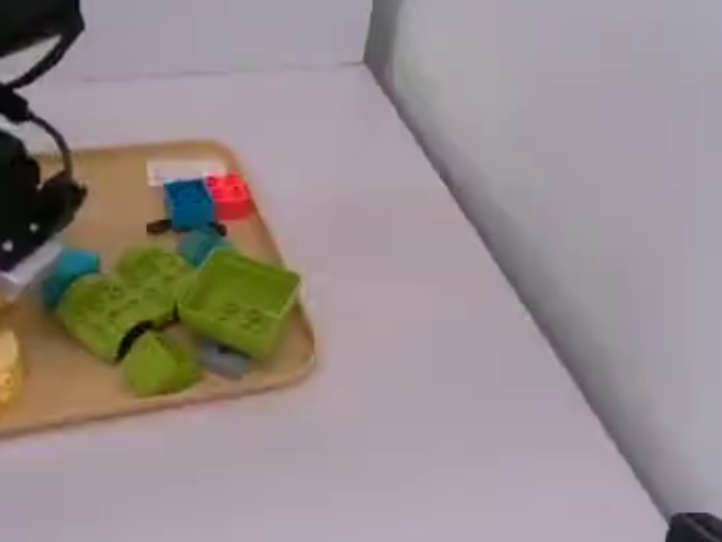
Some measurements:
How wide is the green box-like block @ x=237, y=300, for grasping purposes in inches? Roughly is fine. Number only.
3
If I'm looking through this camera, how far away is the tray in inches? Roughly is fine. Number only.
20
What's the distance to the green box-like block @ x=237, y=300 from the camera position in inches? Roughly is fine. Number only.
21
